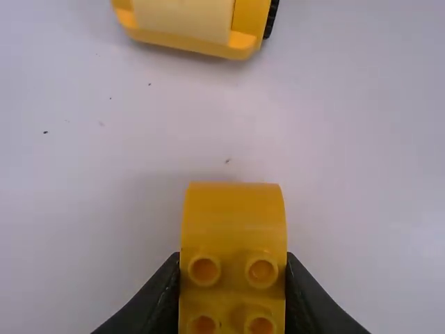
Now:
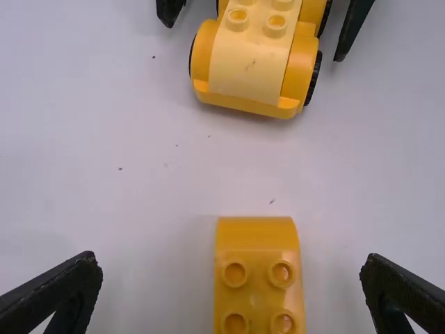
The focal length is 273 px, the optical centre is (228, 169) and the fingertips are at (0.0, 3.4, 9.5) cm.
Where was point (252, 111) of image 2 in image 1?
[197, 51]
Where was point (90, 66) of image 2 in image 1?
out of view
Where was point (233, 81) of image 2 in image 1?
[166, 12]
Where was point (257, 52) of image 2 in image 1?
out of view
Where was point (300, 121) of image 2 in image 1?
[260, 58]
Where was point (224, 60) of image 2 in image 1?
out of view
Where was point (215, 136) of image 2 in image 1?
[154, 82]
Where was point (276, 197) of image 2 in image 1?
[233, 155]
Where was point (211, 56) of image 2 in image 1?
out of view
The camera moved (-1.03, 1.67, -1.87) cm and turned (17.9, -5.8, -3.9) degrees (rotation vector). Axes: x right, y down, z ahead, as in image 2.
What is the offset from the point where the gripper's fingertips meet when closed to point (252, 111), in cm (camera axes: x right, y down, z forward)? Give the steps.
Same point in image 1: (197, 51)
Lens distortion: small
Corrected for the turn = (197, 51) rotated by (-17.9, 5.8, 3.9) degrees = (231, 142)
Disparity in y = 142 − 111 = 31 px
Pixels from centre = 142 − 169 = -27 px
Depth = (focal length × move down − pixels from centre × move ahead) / disparity = (273 × 1.67 − (-27) × (-1.87)) / 31 = (455.91 − 50.49) / 31 = 405.42 / 31 = 13.1 cm
Right of the camera = (x − centre x) × depth / focal length = (252 − 228) × 13.1 / 273 = 1.2 cm
Down from the camera = (y − centre y) × depth / focal length = (111 − 169) × 13.1 / 273 = -2.8 cm
Offset = (right, down, depth) − fingertips = (1.2, -2.8, 13.1) − (0.0, 3.4, 9.5) = (1.2, -6.2, 3.6) cm
Between the fingers? no
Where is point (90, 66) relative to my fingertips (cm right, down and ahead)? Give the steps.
Same point in image 1: out of view, so can't triangulate
Depth ≈ 16.2 cm
Right of the camera = (x − centre x) × depth / focal length = (90 − 228) × 16.2 / 273 = -8.2 cm
Down from the camera = (y − centre y) × depth / focal length = (66 − 169) × 16.2 / 273 = -6.1 cm
Offset = (right, down, depth) − fingertips = (-8.2, -6.1, 16.2) − (0.0, 3.4, 9.5) = (-8.2, -9.5, 6.7) cm
Between the fingers? no
